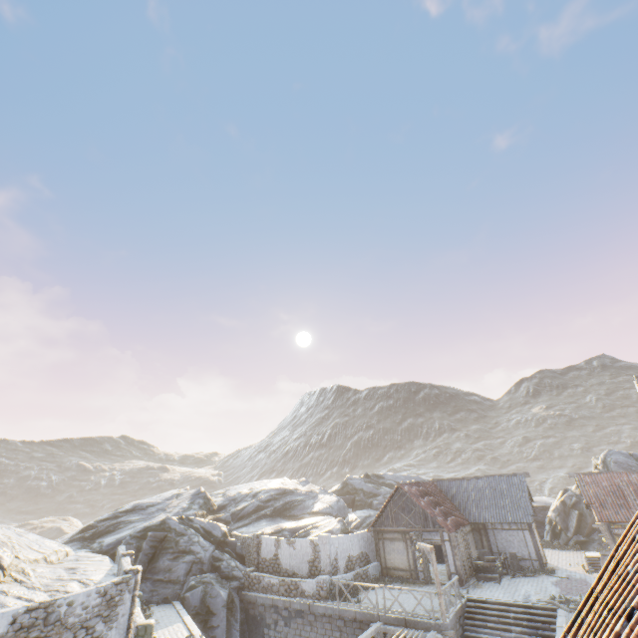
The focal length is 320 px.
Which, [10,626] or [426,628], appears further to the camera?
[426,628]

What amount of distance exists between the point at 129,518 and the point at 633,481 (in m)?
40.4

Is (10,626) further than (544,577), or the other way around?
(544,577)

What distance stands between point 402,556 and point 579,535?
17.9 meters

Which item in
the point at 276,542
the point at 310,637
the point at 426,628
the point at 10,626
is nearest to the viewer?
the point at 10,626

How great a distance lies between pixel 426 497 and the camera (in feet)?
77.7

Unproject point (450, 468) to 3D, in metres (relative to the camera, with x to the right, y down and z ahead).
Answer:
(32.26, 36.67, 78.50)

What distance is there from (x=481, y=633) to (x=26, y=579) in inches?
922

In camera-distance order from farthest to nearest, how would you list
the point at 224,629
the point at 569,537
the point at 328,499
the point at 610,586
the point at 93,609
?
1. the point at 328,499
2. the point at 569,537
3. the point at 224,629
4. the point at 93,609
5. the point at 610,586

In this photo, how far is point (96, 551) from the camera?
2416cm

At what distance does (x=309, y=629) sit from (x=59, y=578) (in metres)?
14.2

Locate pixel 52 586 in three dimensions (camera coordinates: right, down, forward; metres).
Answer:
(-13.75, 13.81, 16.45)

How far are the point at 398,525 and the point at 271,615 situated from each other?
9.90m

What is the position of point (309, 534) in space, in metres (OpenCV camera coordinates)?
(-0.80, 18.29, 27.03)

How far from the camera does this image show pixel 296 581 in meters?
20.2

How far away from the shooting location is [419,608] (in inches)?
671

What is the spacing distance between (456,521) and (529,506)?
18.7 ft

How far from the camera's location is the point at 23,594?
15.1m

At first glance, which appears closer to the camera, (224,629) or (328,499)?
(224,629)

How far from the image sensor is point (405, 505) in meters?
23.2

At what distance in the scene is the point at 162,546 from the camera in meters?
23.3

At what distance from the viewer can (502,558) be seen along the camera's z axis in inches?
862

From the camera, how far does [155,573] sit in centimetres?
2208
